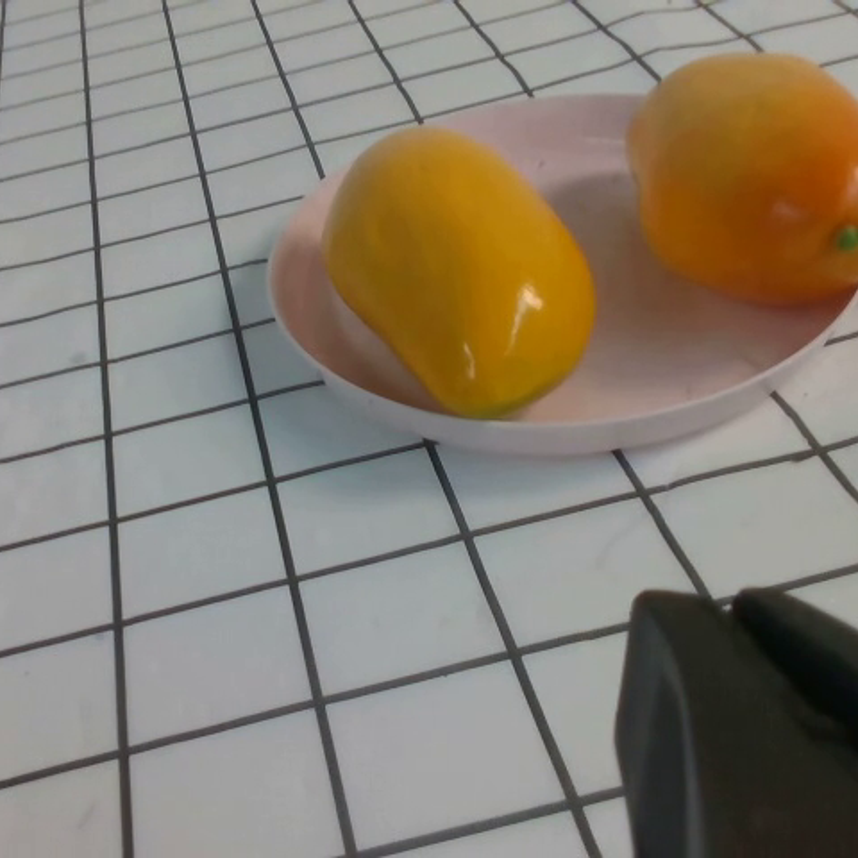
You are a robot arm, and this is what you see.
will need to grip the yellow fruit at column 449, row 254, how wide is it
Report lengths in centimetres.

6.2

